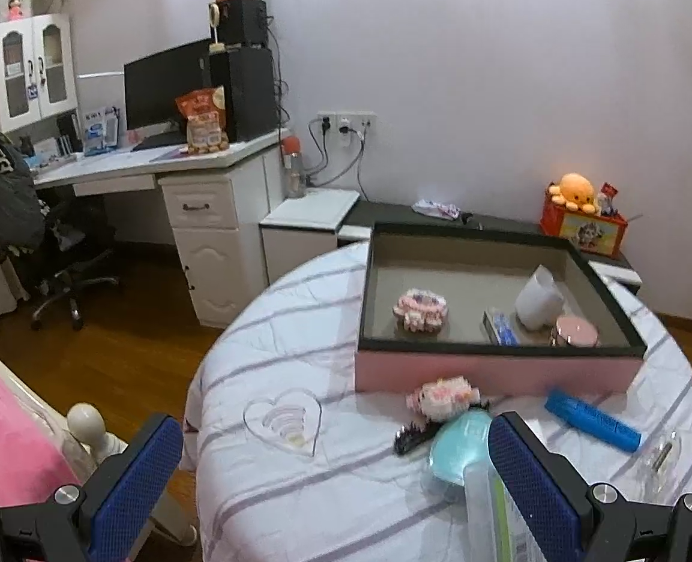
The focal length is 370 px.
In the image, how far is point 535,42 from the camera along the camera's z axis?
1073 millimetres

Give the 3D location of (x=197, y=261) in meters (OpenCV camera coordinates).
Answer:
(-0.563, -0.081, 1.325)

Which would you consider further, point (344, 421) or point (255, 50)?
point (255, 50)

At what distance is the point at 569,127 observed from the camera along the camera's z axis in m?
1.21

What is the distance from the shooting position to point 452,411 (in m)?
0.25

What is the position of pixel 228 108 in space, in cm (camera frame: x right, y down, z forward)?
(-41.2, -62.7, 118.3)

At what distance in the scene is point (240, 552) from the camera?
195 millimetres

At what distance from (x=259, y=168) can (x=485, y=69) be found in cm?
95.8

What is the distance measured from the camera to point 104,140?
5.561ft

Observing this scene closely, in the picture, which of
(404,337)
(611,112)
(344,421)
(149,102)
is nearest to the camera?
(344,421)

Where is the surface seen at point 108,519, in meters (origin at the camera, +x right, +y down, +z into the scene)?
(-0.051, 0.050, 0.055)

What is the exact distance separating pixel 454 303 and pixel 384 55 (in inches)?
49.42

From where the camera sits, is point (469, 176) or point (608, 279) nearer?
point (608, 279)

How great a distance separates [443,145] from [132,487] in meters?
1.53

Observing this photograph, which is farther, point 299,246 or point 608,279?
point 299,246

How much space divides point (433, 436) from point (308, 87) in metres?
1.49

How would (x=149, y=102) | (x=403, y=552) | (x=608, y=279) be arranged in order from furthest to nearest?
1. (x=149, y=102)
2. (x=608, y=279)
3. (x=403, y=552)

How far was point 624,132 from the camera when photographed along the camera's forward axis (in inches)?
44.34

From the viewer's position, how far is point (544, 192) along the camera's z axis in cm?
137.5

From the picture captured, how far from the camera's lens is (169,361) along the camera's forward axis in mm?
1316

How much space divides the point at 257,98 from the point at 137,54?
3.041ft

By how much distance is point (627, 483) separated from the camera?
19.9cm

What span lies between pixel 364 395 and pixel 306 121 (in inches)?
56.35
